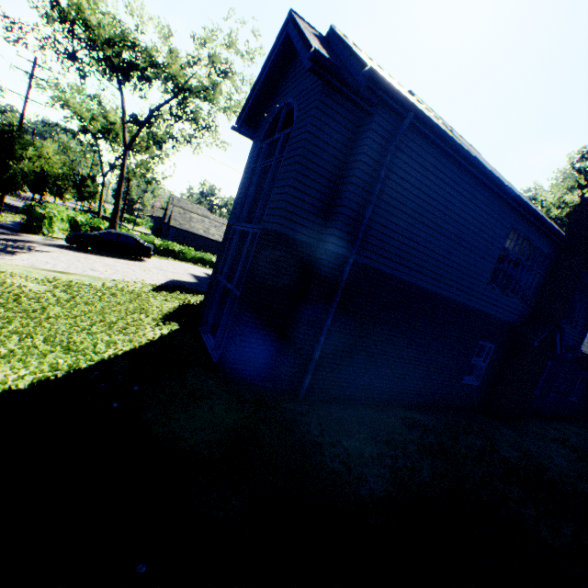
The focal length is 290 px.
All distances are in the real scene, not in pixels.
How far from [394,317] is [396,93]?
16.8 feet

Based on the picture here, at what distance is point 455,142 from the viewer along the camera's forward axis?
680cm

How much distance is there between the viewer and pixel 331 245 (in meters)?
6.50

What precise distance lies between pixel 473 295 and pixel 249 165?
323 inches

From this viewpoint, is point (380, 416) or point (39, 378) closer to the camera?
point (39, 378)

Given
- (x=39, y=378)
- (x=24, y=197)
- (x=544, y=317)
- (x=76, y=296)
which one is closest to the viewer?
(x=39, y=378)

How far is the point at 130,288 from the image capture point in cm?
1327

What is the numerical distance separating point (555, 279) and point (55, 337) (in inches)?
618

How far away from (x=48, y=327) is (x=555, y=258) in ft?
53.7

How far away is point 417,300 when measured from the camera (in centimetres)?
820

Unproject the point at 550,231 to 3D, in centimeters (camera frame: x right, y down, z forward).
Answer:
(848, -208, 970)

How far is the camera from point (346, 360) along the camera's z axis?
298 inches

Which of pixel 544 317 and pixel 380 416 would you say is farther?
pixel 544 317

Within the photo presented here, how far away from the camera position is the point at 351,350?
24.8 ft

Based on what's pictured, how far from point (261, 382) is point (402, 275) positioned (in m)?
4.57

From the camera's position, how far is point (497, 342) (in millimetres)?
10656

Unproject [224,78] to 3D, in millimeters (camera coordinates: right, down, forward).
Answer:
(-5629, -17484, 23859)

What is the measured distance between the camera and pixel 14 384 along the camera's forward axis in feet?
16.5

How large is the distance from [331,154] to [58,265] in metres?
13.5

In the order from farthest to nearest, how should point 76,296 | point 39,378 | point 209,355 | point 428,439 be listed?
point 76,296 > point 209,355 > point 428,439 > point 39,378

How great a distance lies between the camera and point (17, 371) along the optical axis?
5352 millimetres

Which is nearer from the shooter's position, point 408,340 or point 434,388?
point 408,340

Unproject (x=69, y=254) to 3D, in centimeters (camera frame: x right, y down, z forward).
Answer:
(-1262, -225, 1652)
